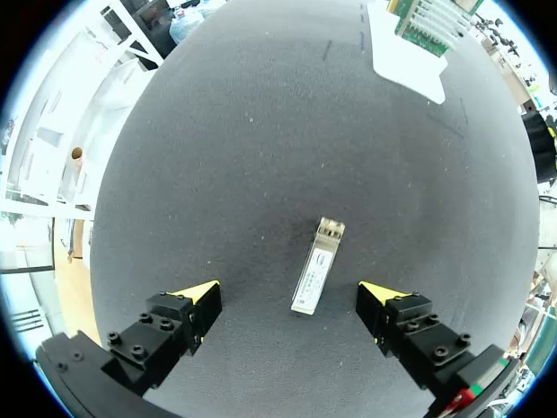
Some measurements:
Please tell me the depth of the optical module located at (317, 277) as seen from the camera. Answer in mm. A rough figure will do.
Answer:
99mm
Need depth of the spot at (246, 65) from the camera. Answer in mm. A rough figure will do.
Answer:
128mm
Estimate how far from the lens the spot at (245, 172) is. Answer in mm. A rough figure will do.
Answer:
116mm
